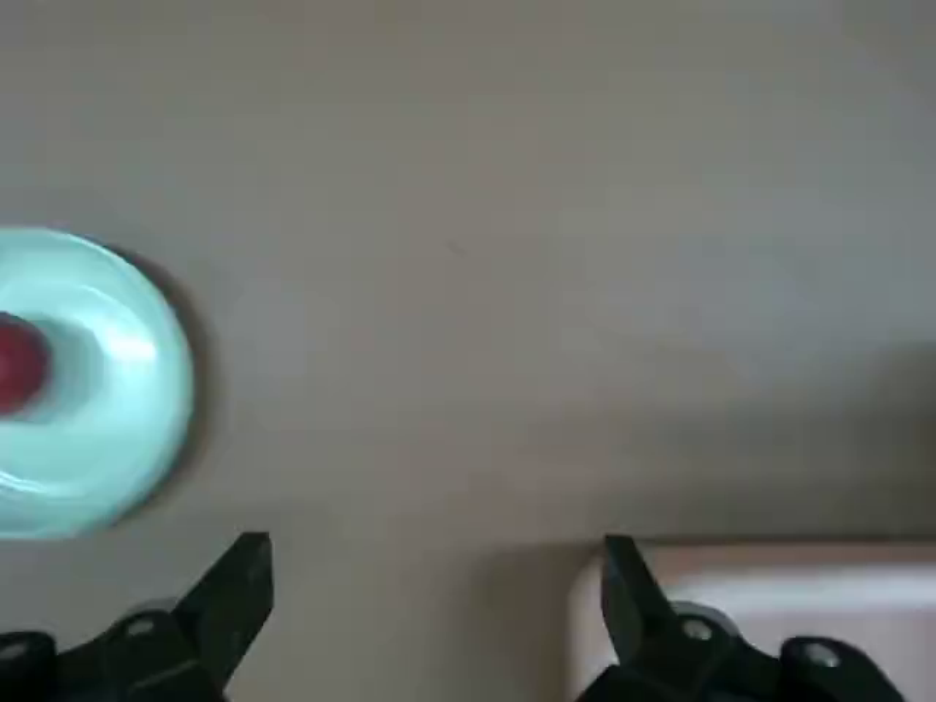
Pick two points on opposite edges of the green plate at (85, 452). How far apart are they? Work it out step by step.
True span ≈ 18.9 cm
Edge pixels: (96, 244), (96, 525)
Span in pixels = 525 - 244 = 281 px
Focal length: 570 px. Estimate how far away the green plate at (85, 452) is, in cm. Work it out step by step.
Distance from the camera = focal length · true span / span in pixels = 570 · 18.9 / 281 = 38.3 cm
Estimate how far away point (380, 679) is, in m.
0.397
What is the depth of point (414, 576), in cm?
40.0
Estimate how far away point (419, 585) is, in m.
0.400
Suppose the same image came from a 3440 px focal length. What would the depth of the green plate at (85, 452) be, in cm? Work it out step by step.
Distance from the camera = focal length · true span / span in pixels = 3440 · 18.9 / 281 = 231.4 cm
